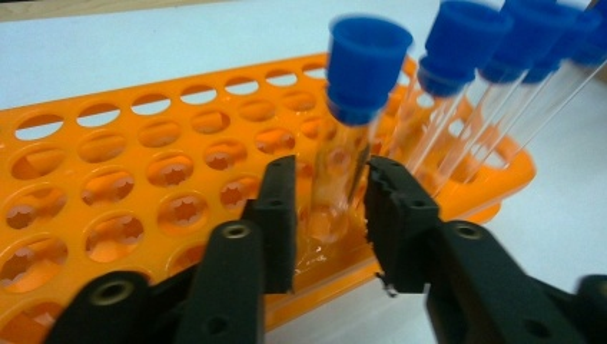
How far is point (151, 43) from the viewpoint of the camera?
270mm

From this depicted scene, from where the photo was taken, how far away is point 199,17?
1.011ft

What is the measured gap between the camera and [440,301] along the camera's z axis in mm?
67

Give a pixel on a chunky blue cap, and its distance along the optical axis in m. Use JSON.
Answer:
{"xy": [367, 60], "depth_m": 0.056}

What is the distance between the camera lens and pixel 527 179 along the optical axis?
0.141m

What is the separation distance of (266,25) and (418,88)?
275 mm

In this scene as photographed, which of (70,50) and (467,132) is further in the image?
(70,50)

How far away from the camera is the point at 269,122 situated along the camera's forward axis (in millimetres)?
146

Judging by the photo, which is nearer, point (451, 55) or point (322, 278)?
point (451, 55)

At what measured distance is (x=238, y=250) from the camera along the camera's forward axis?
0.064 meters

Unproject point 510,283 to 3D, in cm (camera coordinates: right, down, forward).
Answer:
(3.6, 1.9, 5.4)

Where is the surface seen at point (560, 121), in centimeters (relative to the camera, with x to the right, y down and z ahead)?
(20.9, -4.2, 25.1)

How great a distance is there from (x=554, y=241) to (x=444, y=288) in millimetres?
158

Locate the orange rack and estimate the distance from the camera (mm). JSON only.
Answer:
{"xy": [129, 187], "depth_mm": 123}

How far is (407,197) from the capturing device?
0.076 meters

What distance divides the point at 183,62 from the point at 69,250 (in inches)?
7.75

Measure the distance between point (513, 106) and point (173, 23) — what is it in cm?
30.0

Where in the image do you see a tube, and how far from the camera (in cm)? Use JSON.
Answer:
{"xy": [342, 156], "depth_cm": 7.9}

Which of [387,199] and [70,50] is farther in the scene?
[70,50]

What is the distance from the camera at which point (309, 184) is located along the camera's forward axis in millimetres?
114
